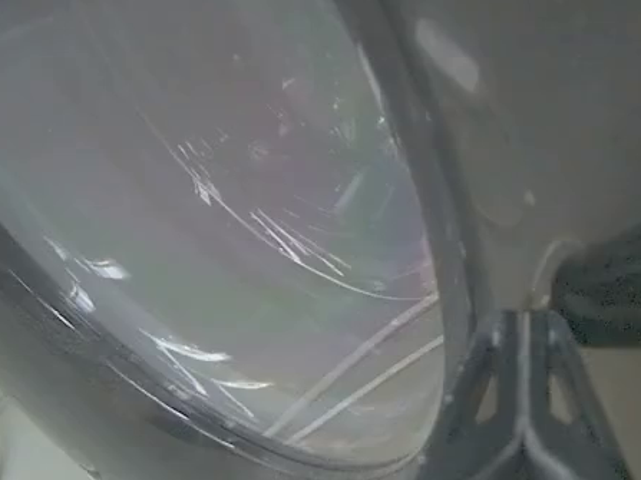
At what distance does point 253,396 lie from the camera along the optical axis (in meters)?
0.334

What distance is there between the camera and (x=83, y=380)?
1.212 feet

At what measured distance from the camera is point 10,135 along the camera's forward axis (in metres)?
0.368

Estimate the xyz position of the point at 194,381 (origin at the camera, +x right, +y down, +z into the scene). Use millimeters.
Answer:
(-58, 67, 350)

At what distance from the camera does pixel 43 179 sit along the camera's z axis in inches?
14.69

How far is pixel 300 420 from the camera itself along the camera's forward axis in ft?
1.029

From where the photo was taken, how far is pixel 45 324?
1.233 feet

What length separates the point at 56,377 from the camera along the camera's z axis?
376 millimetres

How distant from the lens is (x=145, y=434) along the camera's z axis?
0.352m

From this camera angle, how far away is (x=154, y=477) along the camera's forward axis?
35.1 centimetres

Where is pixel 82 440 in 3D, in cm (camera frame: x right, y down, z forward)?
(-11.5, 10.0, 37.7)
